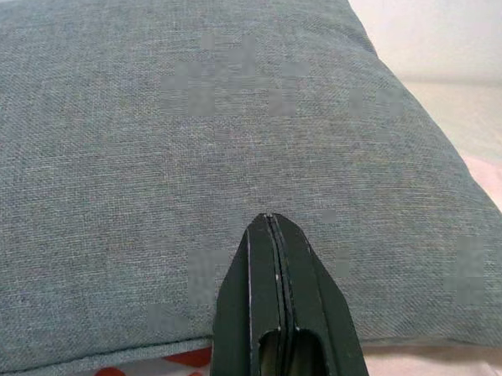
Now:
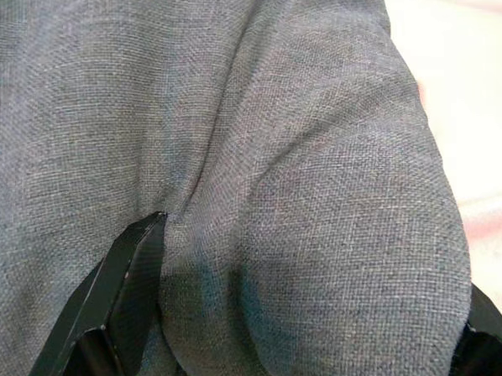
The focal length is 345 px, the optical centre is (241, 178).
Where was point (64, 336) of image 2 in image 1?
on the gripper
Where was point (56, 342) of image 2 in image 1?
on the gripper
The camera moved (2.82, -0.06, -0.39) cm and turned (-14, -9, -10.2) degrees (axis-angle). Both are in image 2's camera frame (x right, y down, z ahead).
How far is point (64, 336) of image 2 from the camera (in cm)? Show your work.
Same point in image 1: it moves with the camera, so can't triangulate
Depth by eye: about 6.5 cm
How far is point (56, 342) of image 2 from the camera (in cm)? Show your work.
Same point in image 1: it moves with the camera, so can't triangulate
Depth by eye: about 6.4 cm
